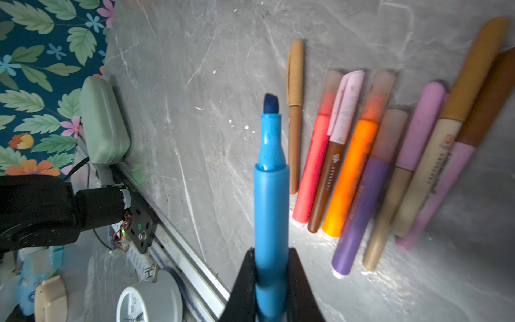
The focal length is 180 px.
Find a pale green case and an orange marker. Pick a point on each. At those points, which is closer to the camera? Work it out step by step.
Pale green case: pixel (108, 141), depth ≈ 32.3 cm
Orange marker: pixel (383, 81), depth ≈ 13.8 cm
Comparison: 13.8 < 32.3
Closer: orange marker
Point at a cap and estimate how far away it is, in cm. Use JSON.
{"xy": [471, 135], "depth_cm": 11.3}
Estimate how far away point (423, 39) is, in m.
0.135
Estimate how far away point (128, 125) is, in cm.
36.1
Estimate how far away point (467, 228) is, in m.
0.122
